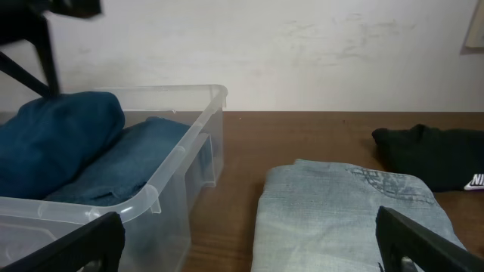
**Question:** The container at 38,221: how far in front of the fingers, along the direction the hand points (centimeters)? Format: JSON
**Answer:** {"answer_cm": 8.2}

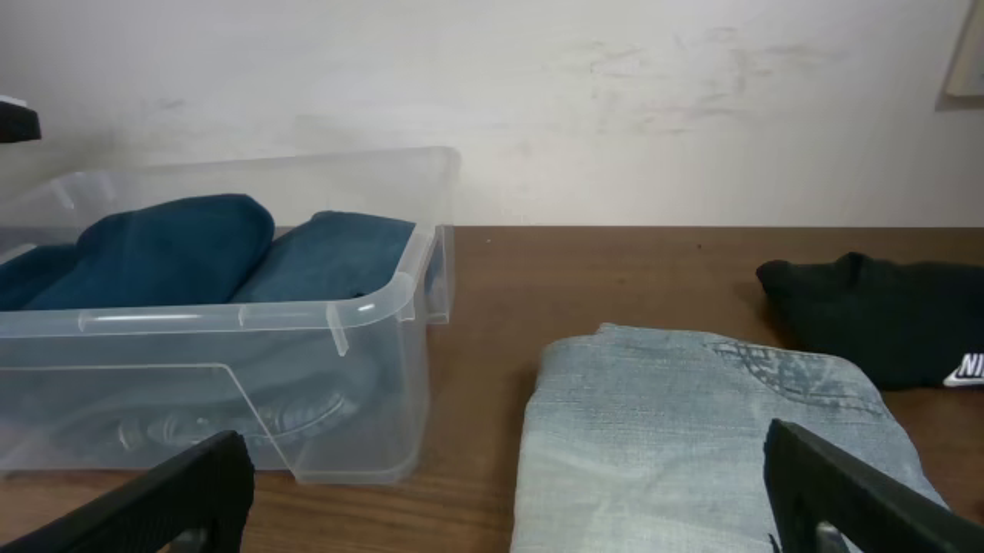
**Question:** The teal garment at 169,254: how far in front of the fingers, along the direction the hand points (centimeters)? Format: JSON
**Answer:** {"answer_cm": 27.1}

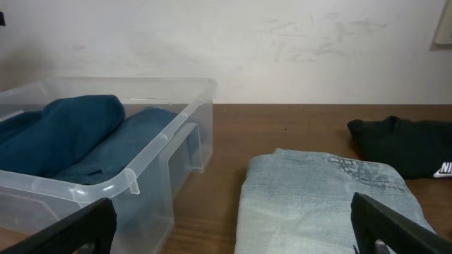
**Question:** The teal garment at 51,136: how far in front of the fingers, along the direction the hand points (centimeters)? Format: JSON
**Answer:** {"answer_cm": 23.1}

